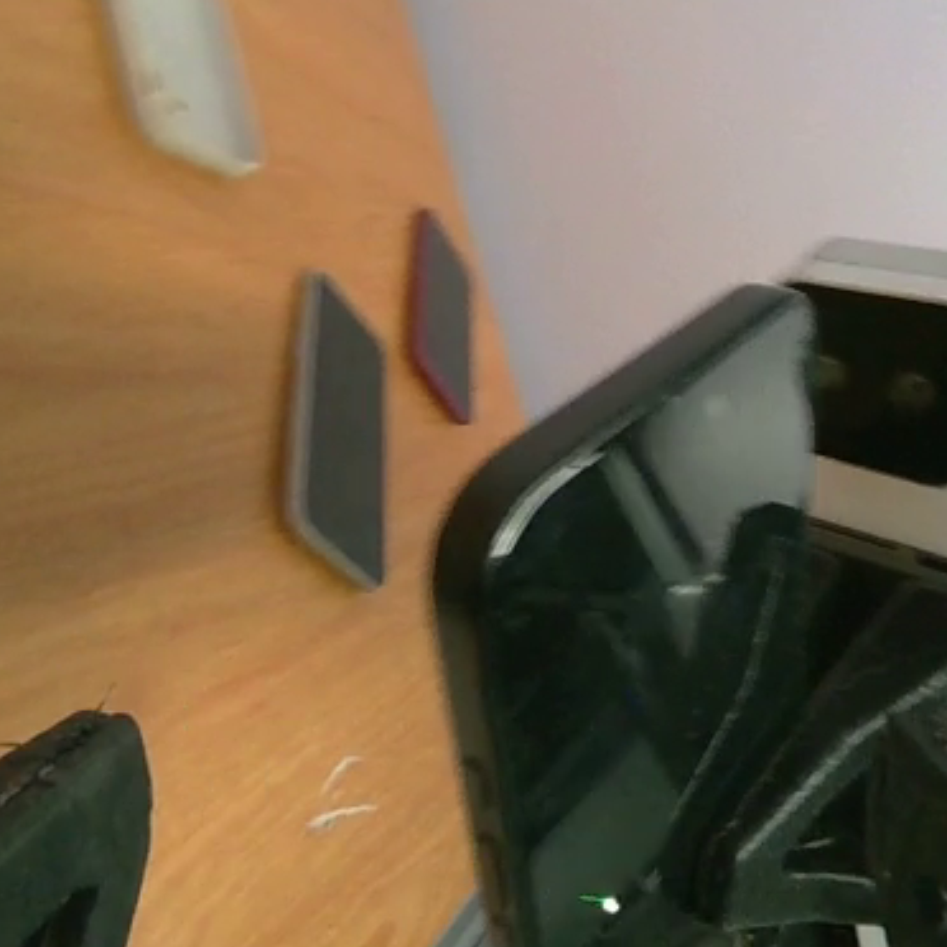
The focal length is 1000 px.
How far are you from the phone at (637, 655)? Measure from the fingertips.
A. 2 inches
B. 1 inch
B
